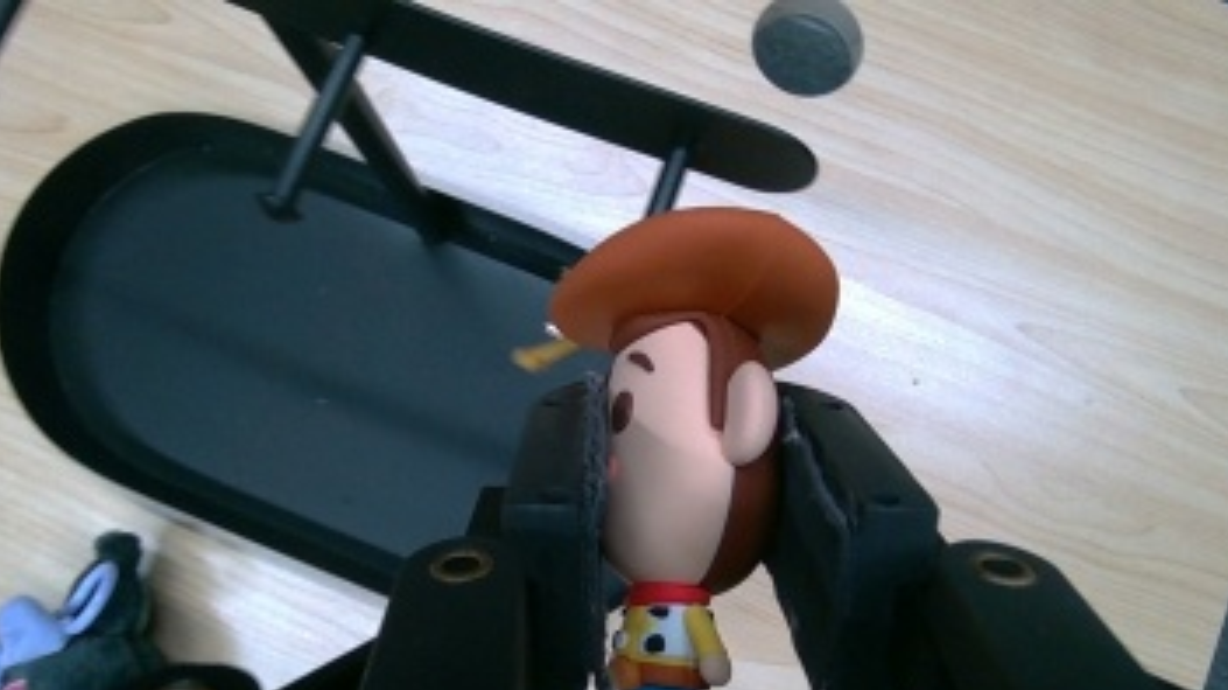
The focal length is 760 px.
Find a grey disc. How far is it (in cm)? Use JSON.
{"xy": [809, 43], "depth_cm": 33.0}
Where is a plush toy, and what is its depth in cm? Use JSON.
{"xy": [40, 674], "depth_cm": 27.1}
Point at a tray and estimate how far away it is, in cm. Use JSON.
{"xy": [145, 330], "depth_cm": 32.5}
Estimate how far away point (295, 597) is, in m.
0.318
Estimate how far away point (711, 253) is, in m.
0.093
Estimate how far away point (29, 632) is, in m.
0.270
